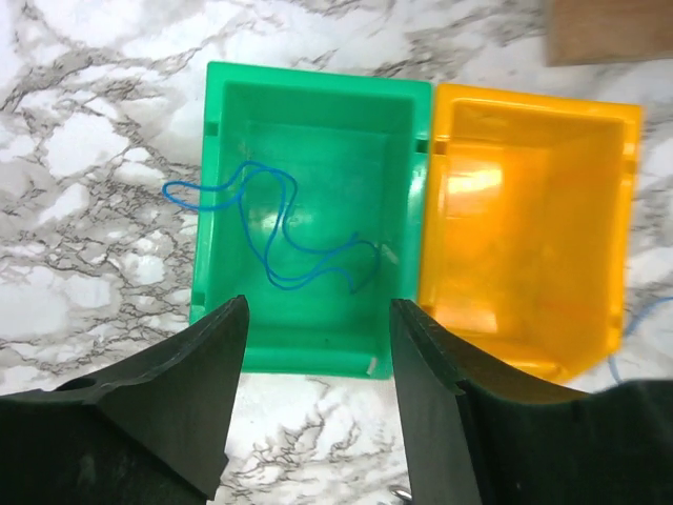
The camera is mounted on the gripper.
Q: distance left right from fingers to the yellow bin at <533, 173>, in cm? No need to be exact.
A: 15 cm to the right
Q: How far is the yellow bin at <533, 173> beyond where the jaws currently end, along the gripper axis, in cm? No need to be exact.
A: Approx. 16 cm
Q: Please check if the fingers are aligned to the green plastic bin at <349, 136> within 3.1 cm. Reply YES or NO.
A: NO
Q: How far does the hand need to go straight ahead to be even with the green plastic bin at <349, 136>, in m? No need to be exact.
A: Approx. 0.17 m
